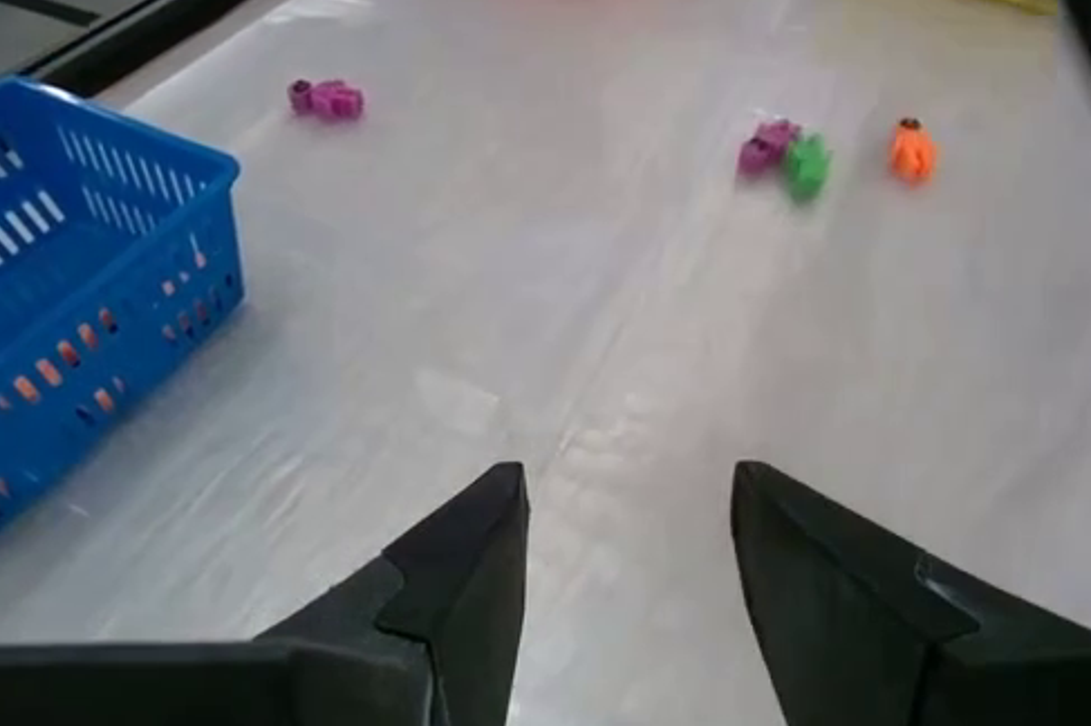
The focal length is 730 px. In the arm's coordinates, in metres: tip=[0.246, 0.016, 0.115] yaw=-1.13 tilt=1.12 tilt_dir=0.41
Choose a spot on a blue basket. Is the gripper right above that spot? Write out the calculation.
Blue basket: at (41, 265)
Where the gripper would land: (579, 724)
Gap right in the picture ≈ -0.192 m
Gap up in the picture ≈ 0.145 m
Picture right, in the arm's axes = (cos(yaw), sin(yaw)) = (cos(-1.13), sin(-1.13)) = (0.427, -0.904)
Picture up, in the arm's axes = (-sin(yaw), cos(yaw)) = (0.904, 0.427)
Move = gap right × picture right + gap up × picture up = -0.192 × (0.427, -0.904) + 0.145 × (0.904, 0.427) = (0.049, 0.235) m
Goal = tip + move = (0.246, 0.016) + (0.049, 0.235) = (0.295, 0.251) m
Length of the move = √(0.049² + 0.235²) = 0.240 m
Lined up (within 0.02 m)? 0.240 ≥ 0.02, so no
